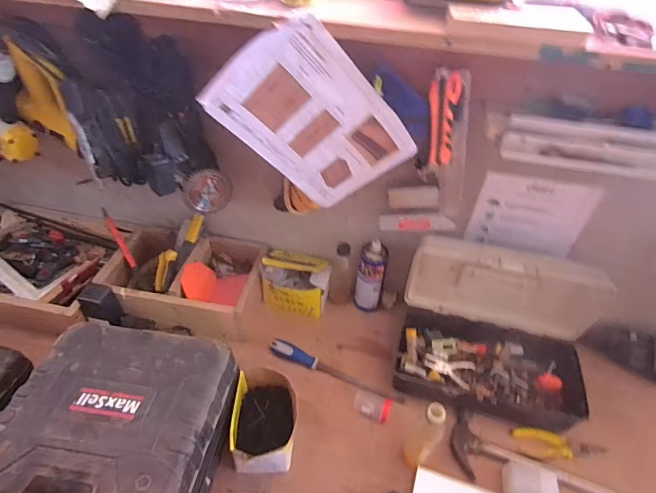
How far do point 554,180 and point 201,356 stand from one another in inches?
28.48

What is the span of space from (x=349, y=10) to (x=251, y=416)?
72.4 cm

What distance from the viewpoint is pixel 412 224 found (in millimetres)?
836

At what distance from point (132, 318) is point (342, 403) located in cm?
51.3

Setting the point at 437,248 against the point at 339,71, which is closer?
the point at 339,71

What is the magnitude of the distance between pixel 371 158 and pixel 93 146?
51.5 centimetres

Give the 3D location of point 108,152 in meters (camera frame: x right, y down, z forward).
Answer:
(-0.419, -0.177, 0.780)

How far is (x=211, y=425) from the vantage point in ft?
2.170

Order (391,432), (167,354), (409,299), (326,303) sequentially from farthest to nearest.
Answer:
1. (326,303)
2. (409,299)
3. (391,432)
4. (167,354)

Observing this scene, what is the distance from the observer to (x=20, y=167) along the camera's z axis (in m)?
1.082

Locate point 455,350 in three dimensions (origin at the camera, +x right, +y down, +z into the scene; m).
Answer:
(0.289, 0.237, 0.920)

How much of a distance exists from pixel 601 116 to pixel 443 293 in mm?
454

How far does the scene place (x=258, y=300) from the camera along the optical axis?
39.54 inches

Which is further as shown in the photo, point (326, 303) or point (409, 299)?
point (326, 303)

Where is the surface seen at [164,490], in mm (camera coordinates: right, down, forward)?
(-222, 332, 544)

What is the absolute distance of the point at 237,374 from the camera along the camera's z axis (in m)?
0.763

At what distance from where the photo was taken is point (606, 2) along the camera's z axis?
0.605m

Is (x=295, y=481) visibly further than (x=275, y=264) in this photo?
No

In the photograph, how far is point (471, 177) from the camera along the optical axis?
31.25 inches

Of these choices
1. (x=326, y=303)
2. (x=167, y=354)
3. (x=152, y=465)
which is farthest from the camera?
(x=326, y=303)

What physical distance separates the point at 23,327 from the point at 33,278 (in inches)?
5.44

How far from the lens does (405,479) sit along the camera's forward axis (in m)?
0.729

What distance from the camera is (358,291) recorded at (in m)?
0.987
